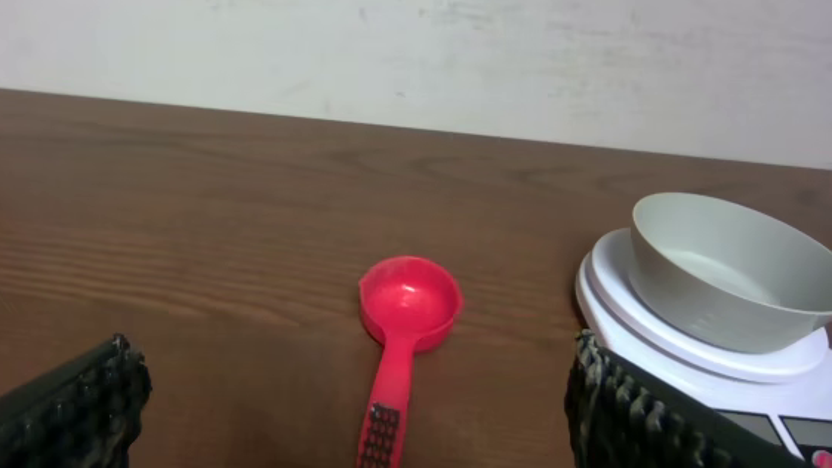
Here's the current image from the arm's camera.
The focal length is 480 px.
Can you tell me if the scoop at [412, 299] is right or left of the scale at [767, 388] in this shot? Left.
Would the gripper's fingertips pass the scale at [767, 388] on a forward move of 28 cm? Yes.
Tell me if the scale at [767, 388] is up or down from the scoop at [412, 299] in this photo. Down.
